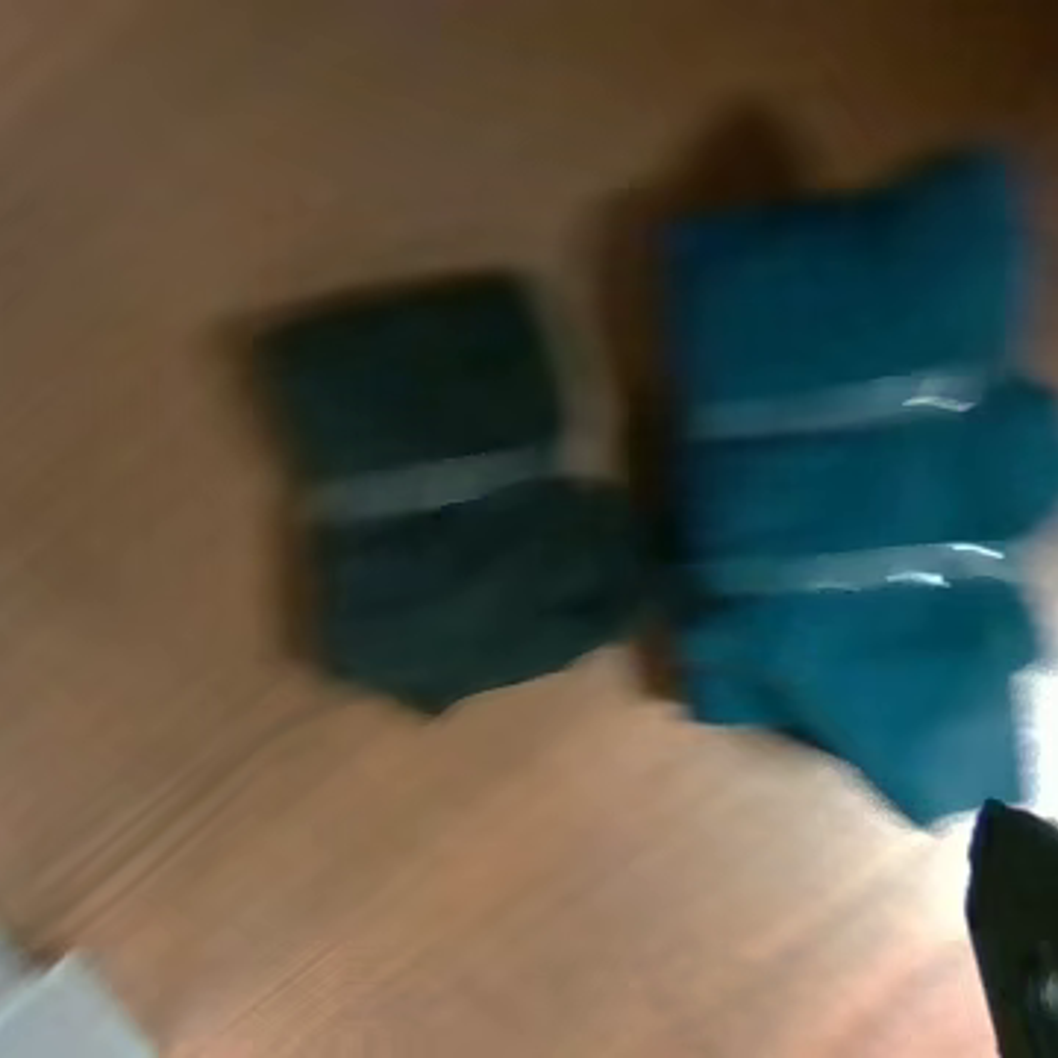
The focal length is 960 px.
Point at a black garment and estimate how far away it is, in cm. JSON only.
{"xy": [483, 571], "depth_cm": 35.3}
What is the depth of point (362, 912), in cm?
39.6
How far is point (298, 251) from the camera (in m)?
0.390
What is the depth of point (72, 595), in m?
0.396
